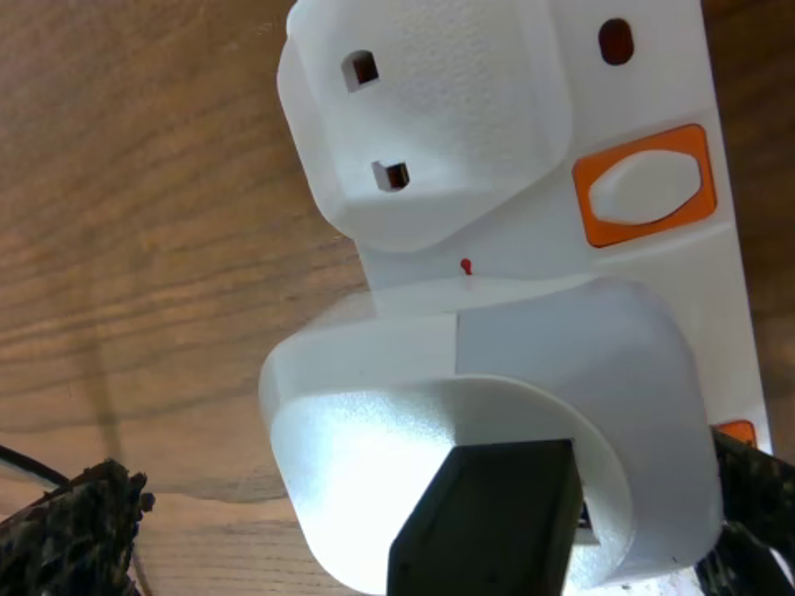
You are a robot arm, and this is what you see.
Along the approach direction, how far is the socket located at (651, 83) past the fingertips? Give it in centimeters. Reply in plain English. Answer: That'd be 1.7 cm.
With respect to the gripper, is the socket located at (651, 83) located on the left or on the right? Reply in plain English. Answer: The answer is right.
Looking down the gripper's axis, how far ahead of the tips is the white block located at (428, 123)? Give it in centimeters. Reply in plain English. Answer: The white block located at (428, 123) is 2.2 cm ahead.
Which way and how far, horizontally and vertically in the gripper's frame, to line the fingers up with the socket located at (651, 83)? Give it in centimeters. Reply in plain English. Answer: To line the gripper up with the socket located at (651, 83) in its own frame, it should move 4.2 cm right and 6.7 cm up.
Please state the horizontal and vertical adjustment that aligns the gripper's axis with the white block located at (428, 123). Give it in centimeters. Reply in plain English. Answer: In the gripper's frame, pointing the fingers straight at the white block located at (428, 123) calls for a shift of 0.8 cm right and 6.0 cm up.
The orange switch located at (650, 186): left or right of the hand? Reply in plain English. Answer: Right, as far as I can tell.
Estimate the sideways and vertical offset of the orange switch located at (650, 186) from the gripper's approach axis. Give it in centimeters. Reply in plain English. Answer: The in-plane displacement from the gripper axis to the orange switch located at (650, 186) amounts to 4.3 cm right and 5.1 cm up.
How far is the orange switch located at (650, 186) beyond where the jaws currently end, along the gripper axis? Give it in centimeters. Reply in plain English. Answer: The orange switch located at (650, 186): 1.4 cm.
